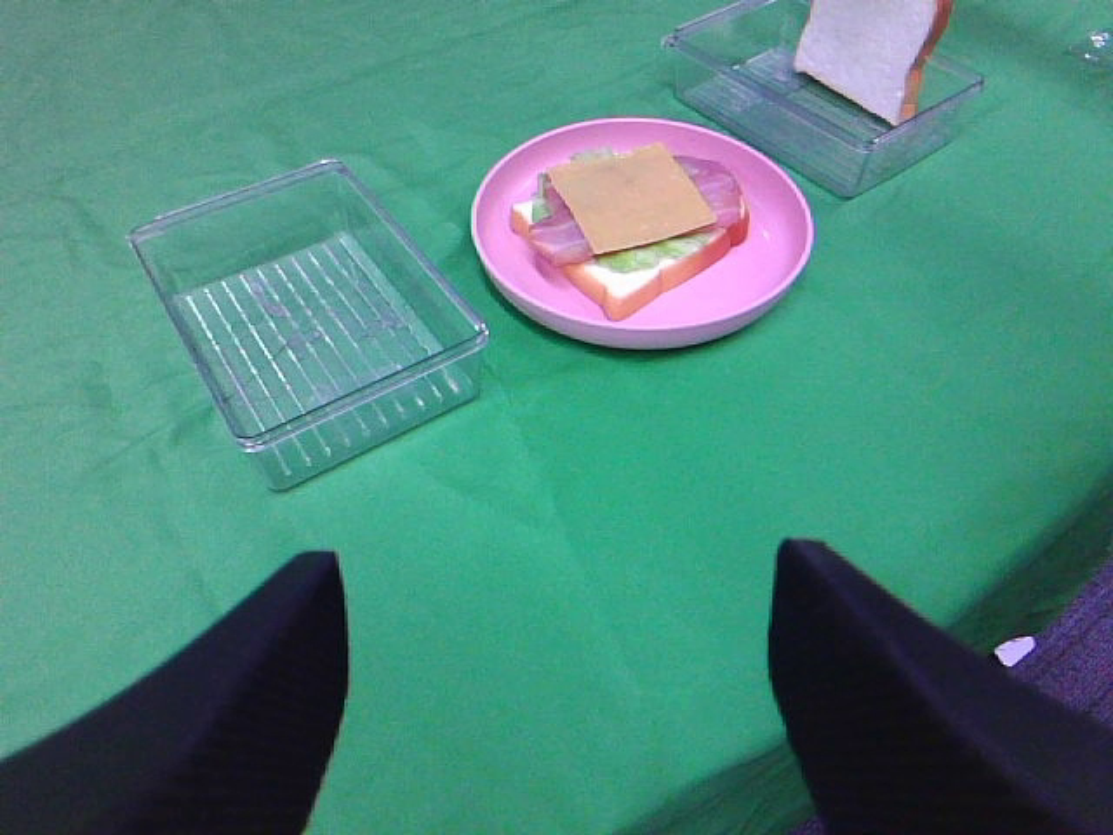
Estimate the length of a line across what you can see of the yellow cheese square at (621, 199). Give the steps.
True size ≈ 8.1 cm
Edge pixels: (571, 211), (693, 184)
Size in the image = √((693 − 571)² + (211 − 184)²) = 125 px
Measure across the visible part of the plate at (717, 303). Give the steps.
True size ≈ 20.8 cm
Edge pixels: (472, 233), (813, 233)
Size in the image = 813 − 472 = 341 px
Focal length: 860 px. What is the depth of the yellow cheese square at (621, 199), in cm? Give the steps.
Distance from the camera = focal length × true size ÷ size in the image = 860 × 8.1 ÷ 125 = 55.7 cm
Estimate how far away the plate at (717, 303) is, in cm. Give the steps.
Distance from the camera = focal length × true size ÷ size in the image = 860 × 20.8 ÷ 341 = 52.5 cm
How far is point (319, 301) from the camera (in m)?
0.528
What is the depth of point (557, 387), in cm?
48.0
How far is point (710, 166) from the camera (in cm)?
56.1
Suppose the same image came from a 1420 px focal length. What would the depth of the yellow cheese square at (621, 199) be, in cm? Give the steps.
Distance from the camera = focal length × true size ÷ size in the image = 1420 × 8.1 ÷ 125 = 92.0 cm
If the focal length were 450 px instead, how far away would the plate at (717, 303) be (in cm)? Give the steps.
Distance from the camera = focal length × true size ÷ size in the image = 450 × 20.8 ÷ 341 = 27.4 cm
